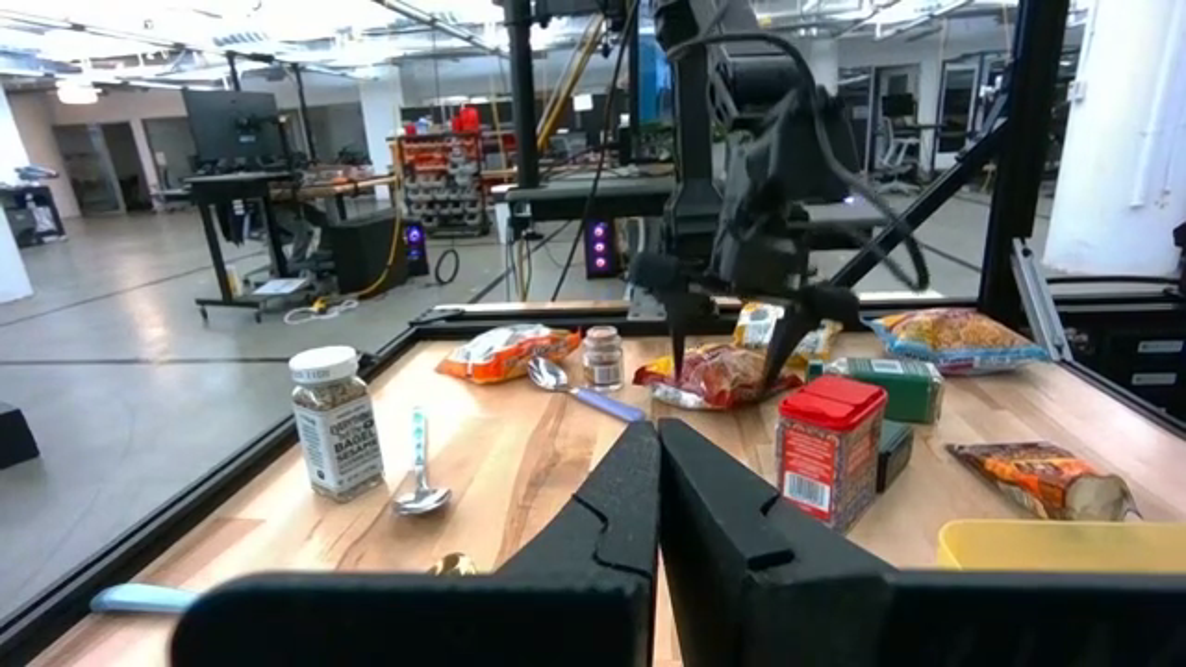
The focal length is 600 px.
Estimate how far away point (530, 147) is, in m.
1.229
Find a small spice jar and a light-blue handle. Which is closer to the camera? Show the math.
Small spice jar: at (330, 397), depth ≈ 42.7 cm
Light-blue handle: at (606, 404), depth ≈ 56.8 cm
Comparison: 42.7 < 56.8
Answer: small spice jar
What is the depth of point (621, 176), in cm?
126.7
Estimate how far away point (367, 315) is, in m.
3.976
